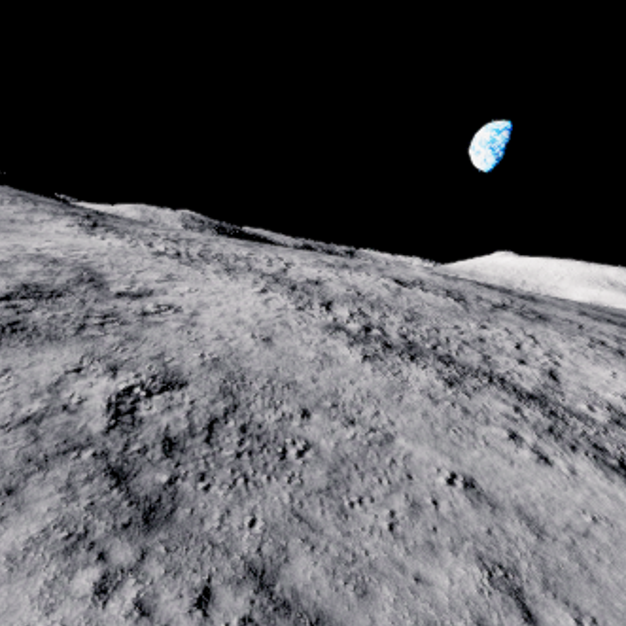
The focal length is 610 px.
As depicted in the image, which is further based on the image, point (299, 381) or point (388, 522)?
point (299, 381)

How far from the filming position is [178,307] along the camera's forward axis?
29908 millimetres

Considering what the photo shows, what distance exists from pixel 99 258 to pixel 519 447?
34.3m

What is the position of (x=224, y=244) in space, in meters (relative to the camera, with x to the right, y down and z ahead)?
(-10.60, -8.05, 71.07)

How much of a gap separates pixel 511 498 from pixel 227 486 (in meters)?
7.27

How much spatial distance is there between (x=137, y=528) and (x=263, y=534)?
2.46 meters

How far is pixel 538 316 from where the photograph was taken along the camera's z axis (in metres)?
54.6

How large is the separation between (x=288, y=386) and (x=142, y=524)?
31.5 feet

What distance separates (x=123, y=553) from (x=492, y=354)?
24871mm

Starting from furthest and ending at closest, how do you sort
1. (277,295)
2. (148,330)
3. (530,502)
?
(277,295) → (148,330) → (530,502)

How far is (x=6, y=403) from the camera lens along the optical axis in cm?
1553

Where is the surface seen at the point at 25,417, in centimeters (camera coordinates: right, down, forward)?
(-717, 259, 1503)

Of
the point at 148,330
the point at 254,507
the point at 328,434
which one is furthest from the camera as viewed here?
the point at 148,330

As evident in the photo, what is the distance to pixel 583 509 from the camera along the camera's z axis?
1574 centimetres

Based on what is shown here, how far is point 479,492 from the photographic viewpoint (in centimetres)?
1570

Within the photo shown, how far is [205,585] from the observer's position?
10.5 meters

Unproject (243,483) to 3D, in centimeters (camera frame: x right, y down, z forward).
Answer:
(-162, 389, 1398)

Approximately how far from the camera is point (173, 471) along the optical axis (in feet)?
45.6

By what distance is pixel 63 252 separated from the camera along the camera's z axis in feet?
146

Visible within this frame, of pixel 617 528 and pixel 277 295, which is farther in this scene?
pixel 277 295

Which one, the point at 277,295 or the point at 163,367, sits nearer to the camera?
the point at 163,367

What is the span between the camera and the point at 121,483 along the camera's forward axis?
1301cm

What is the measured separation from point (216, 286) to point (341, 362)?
1549cm
